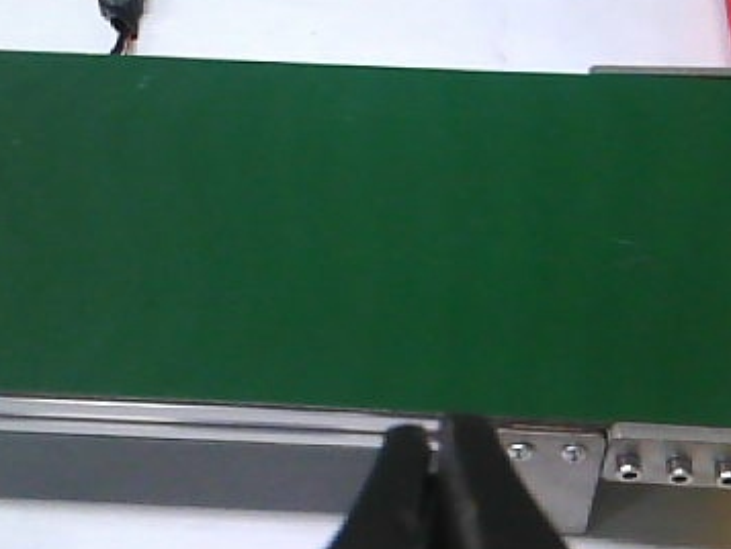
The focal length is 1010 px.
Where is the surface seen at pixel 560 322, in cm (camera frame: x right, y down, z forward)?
(6.0, 1.5, 31.0)

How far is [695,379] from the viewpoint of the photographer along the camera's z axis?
29.5 centimetres

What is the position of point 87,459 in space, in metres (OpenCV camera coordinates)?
(-0.089, 0.059, 0.335)

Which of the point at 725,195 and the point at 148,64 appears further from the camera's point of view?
the point at 148,64

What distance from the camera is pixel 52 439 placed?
32.1 cm

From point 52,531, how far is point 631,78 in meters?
0.261

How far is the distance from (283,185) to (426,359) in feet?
0.281

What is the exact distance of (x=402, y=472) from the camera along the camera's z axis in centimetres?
9.9

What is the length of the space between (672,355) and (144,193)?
7.21 inches

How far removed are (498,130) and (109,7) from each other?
0.242 m

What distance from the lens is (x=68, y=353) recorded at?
314 millimetres

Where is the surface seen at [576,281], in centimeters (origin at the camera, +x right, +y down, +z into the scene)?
(6.7, 0.2, 31.9)

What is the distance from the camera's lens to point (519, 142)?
1.168 ft

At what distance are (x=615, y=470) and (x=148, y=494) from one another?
15.9 cm

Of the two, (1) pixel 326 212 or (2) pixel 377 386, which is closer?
(2) pixel 377 386

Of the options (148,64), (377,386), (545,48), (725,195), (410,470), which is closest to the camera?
(410,470)

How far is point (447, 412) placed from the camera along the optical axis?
29.5 centimetres

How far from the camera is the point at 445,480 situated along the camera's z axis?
0.319 feet

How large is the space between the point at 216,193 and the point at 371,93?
0.234 ft

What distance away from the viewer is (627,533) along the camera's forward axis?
34.1cm

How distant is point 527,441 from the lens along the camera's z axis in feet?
0.964

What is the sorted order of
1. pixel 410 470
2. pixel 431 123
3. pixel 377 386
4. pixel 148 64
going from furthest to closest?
pixel 148 64 → pixel 431 123 → pixel 377 386 → pixel 410 470

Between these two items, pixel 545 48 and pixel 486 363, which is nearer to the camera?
pixel 486 363
